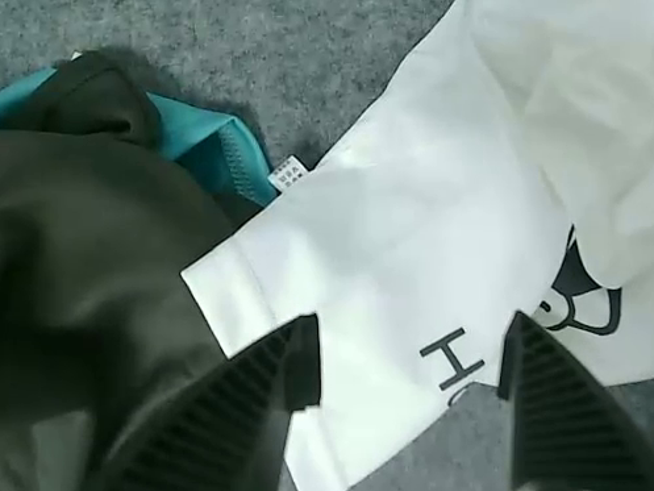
[request] Estimate depth: the spot at (378, 53). (in inches) Leave out the unit.
[reply] 8.7
[request] Guess how far the teal shirt at (220, 150) is from the lens. (in inches) Leave out the unit.
[reply] 9.0
[request] Is the spot at (636, 202) less than 10 inches out from the lens? (Y/N)
[reply] Y
[request] Which sits in front relative to the camera, the spot at (369, 69) or the spot at (653, 464)?
[reply] spot at (653, 464)
[request] Tell me the distance from the viewpoint to the spot at (577, 381). (in inches) Leave out the unit.
[reply] 4.0
[request] Judging from the image, how far is the teal shirt at (220, 150) from the spot at (621, 342) in inches? Leave out the unit.
[reply] 6.9
[request] Does the spot at (621, 342) appear deeper in the image than the spot at (595, 412)? (Y/N)
[reply] Y
[request] Any idea how far the spot at (653, 464) is from the spot at (636, 202) in inches? Leave out the unit.
[reply] 6.3
